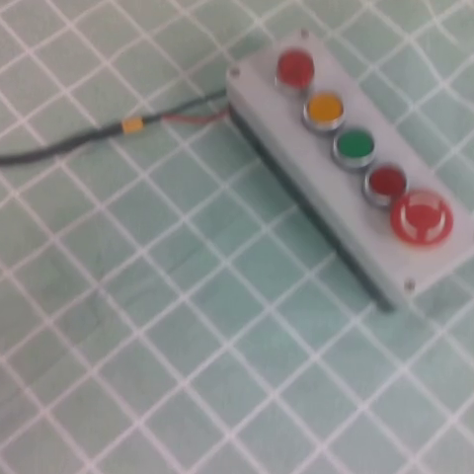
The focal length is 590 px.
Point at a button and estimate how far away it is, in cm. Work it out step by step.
Position in the image: (422, 219)
Opposite edges: (390, 217), (452, 217)
Apparent size = 452 - 390 = 62 px
True size ≈ 3.8 cm
Depth = focal length × true size / apparent size = 590 × 3.8 / 62 = 36.2 cm
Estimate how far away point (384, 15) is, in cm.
50.0
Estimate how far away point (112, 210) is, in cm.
43.3
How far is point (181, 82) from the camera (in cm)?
46.9
